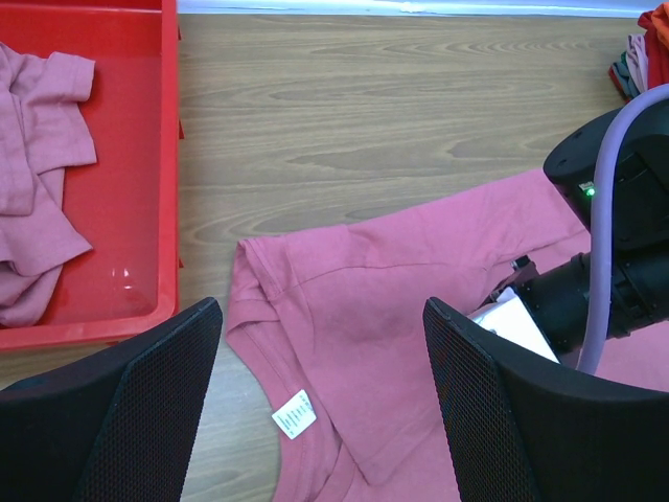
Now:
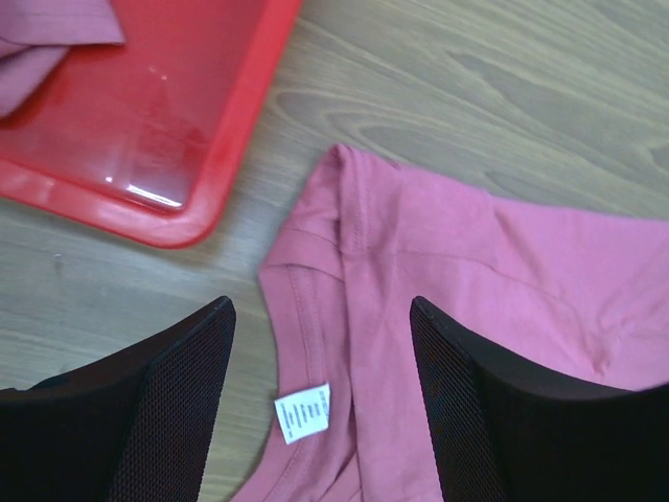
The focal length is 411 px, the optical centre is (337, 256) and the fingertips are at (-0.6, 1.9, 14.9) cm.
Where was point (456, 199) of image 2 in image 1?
[323, 236]
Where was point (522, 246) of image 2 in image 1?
[387, 244]
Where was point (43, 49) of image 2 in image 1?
[49, 272]
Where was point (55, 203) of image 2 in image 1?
[88, 334]
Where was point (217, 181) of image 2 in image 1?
[169, 286]
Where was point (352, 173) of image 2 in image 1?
[251, 251]
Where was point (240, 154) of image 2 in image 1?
[175, 267]
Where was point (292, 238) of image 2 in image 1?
[236, 308]
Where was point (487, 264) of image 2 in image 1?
[364, 266]
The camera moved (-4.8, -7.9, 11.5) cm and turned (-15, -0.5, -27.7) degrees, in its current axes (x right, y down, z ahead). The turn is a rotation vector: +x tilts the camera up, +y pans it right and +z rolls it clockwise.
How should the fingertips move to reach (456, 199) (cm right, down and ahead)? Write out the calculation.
Match in image 1: (323, 236)
Lens distortion: small
With the camera's turn undone = (323, 236) rotated by (15, 0.5, 27.7) degrees = (364, 125)
Disparity in x = 364 − 456 = -92 px
Pixels from centre = 364 − 337 = 27 px
Depth = (focal length × move right − pixels from centre × move ahead) ÷ disparity = (411 × (-4.8) − 27 × 11.5) ÷ (-92) = (-1972.8 − 310.5) ÷ (-92) = -2283.3 ÷ (-92) = 24.8 cm
Right of the camera = (x − centre x) × depth ÷ focal length = (456 − 337) × 24.8 ÷ 411 = 7.2 cm
Down from the camera = (y − centre y) × depth ÷ focal length = (199 − 256) × 24.8 ÷ 411 = -3.4 cm
Offset = (right, down, depth) − fingertips = (7.2, -3.4, 24.8) − (-0.6, 1.9, 14.9) = (7.8, -5.3, 9.9) cm
Would closing now pinch that exact spot? no
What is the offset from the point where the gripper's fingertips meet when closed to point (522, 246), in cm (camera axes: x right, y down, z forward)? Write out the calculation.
Match in image 1: (387, 244)
Lens distortion: small
With the camera's turn undone = (387, 244) rotated by (15, 0.5, 27.7) degrees = (418, 164)
Disparity in x = 418 − 522 = -104 px
Pixels from centre = 418 − 337 = 81 px
Depth = (focal length × move right − pixels from centre × move ahead) ÷ disparity = (411 × (-4.8) − 81 × 11.5) ÷ (-104) = (-1972.8 − 931.5) ÷ (-104) = -2904.3 ÷ (-104) = 27.9 cm
Right of the camera = (x − centre x) × depth ÷ focal length = (522 − 337) × 27.9 ÷ 411 = 12.6 cm
Down from the camera = (y − centre y) × depth ÷ focal length = (246 − 256) × 27.9 ÷ 411 = -0.7 cm
Offset = (right, down, depth) − fingertips = (12.6, -0.7, 27.9) − (-0.6, 1.9, 14.9) = (13.2, -2.6, 13.0) cm
Would closing now pinch that exact spot? no
